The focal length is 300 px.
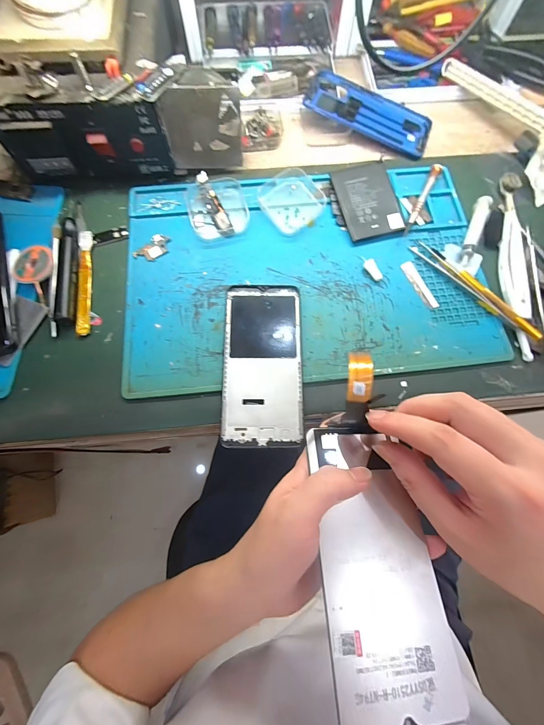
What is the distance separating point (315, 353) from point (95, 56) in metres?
0.338

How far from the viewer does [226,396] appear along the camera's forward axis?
270 mm

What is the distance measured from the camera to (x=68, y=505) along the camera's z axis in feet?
3.389

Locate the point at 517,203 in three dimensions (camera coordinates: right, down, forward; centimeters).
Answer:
(28.1, -18.2, 33.9)

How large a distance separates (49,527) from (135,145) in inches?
48.92

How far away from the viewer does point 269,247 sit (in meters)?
0.326

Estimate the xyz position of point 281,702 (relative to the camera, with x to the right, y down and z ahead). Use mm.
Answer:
(7, 234, 204)

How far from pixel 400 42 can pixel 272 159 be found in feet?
0.824

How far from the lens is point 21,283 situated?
29.7 cm

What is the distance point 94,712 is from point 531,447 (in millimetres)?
333

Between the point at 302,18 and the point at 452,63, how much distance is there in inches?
8.86

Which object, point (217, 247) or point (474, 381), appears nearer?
point (474, 381)

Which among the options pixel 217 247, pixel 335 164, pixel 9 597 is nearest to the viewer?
pixel 217 247

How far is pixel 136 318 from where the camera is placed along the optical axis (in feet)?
0.979

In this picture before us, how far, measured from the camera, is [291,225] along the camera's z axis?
33.2 cm

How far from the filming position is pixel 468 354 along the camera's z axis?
0.959 feet

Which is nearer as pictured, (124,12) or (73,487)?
(124,12)

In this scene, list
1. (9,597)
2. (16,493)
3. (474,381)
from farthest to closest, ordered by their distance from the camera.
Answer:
(9,597), (16,493), (474,381)

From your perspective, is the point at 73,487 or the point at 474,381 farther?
the point at 73,487

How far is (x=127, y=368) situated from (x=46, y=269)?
0.135 m

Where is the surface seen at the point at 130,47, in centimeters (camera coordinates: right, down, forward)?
(-13.8, -30.8, 28.9)

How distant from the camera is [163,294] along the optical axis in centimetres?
30.7

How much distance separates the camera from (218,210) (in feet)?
1.066
